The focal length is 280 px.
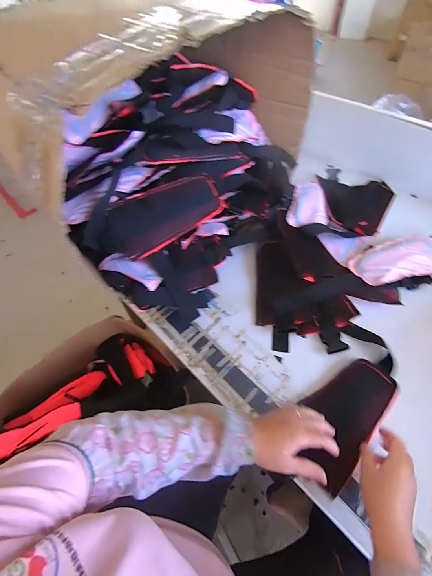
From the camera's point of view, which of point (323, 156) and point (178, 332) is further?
point (323, 156)

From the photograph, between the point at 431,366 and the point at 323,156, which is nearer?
the point at 431,366

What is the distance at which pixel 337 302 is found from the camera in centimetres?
62.5

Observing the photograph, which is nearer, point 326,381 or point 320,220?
point 326,381

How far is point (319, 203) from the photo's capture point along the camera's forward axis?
0.79 meters

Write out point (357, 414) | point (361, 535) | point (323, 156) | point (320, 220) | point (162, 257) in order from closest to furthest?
1. point (361, 535)
2. point (357, 414)
3. point (162, 257)
4. point (320, 220)
5. point (323, 156)

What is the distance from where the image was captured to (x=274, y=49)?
2.101 ft

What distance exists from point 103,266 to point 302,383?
472 millimetres

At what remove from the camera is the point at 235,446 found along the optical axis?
0.39m

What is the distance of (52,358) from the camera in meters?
0.88

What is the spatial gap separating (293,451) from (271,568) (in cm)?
29.9

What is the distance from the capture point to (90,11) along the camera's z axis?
2.146 ft

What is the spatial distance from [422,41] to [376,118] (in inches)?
68.50

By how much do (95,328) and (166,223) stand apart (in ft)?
1.65

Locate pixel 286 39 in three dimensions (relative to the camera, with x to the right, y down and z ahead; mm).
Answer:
(156, -546, 598)

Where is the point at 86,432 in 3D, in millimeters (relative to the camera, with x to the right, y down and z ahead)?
(-152, 169, 330)

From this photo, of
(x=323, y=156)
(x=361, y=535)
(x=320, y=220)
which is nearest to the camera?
(x=361, y=535)

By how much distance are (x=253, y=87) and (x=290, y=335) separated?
2.168 feet

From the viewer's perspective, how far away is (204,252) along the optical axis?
0.70 metres

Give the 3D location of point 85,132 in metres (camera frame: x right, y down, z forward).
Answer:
(-0.296, -0.354, 0.622)

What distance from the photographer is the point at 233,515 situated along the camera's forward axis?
1.03 metres

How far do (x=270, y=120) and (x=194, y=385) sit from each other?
795 mm

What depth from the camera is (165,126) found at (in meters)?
0.62
